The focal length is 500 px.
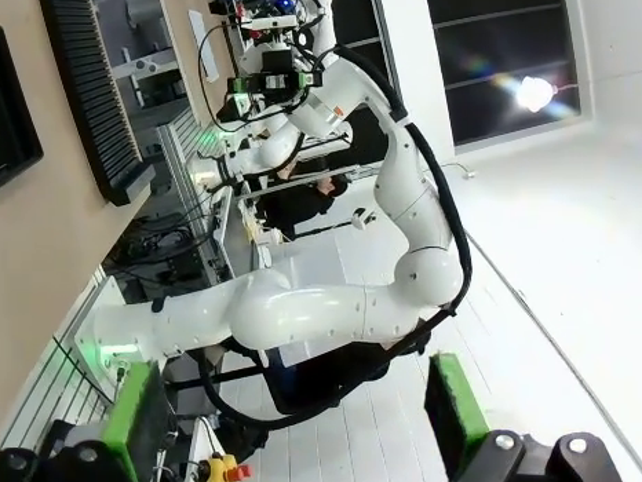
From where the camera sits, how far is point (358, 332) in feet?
3.191

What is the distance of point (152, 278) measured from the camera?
2.063 meters

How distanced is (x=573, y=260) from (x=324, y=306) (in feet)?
11.827

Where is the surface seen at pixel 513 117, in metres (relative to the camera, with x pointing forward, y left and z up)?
(5.906, -2.469, 1.542)

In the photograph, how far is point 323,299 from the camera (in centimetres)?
94.1

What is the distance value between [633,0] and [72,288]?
572.3cm

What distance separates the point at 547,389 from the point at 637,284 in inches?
49.81

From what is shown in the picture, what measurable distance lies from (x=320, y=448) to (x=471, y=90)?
458.7cm

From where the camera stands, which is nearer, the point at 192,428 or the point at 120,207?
the point at 120,207

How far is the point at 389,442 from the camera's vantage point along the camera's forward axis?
9.195ft

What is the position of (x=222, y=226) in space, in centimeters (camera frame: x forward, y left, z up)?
(201.3, 40.3, 5.8)

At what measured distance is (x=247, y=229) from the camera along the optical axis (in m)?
2.495

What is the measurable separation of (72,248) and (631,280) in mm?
3937

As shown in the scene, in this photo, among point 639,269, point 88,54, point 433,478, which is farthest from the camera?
point 639,269

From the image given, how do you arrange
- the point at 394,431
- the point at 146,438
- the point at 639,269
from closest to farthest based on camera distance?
1. the point at 146,438
2. the point at 394,431
3. the point at 639,269

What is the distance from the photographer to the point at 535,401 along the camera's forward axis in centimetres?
281.4

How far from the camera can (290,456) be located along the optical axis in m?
2.895

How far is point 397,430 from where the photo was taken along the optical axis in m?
2.865

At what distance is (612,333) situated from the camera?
10.018ft

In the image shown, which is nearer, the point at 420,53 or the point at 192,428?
the point at 192,428

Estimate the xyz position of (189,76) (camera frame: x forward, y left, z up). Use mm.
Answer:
(1738, 488, 611)

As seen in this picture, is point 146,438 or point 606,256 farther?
point 606,256

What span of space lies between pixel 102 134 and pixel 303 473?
2530mm
